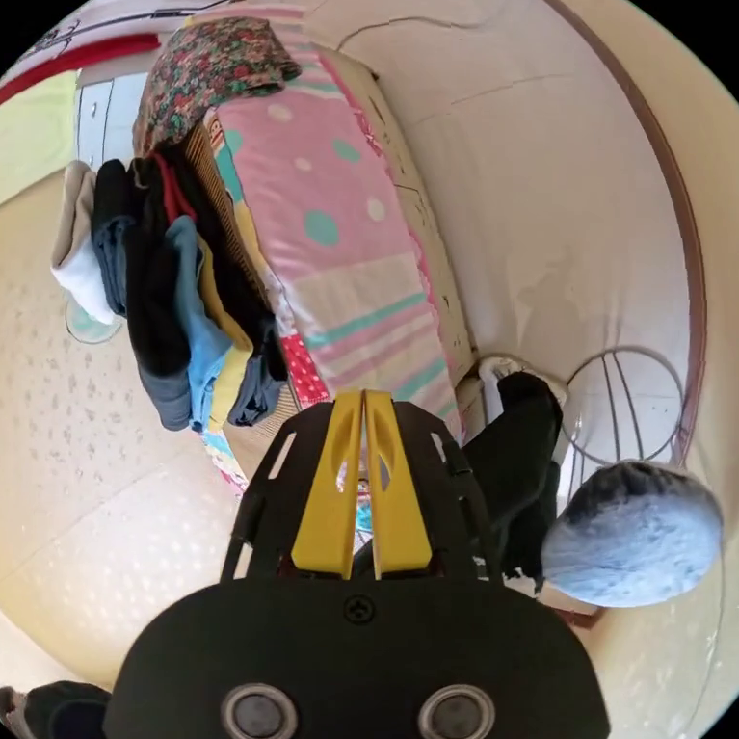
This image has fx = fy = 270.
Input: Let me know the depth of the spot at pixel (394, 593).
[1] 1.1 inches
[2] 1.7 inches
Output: 2
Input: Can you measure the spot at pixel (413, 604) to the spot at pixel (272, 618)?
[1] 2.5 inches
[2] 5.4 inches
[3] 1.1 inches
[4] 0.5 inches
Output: 3
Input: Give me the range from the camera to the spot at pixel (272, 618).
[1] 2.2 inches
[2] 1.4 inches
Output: 2
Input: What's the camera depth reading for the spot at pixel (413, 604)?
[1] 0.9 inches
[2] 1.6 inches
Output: 2
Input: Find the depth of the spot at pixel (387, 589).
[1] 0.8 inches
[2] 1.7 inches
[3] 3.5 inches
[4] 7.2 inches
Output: 2
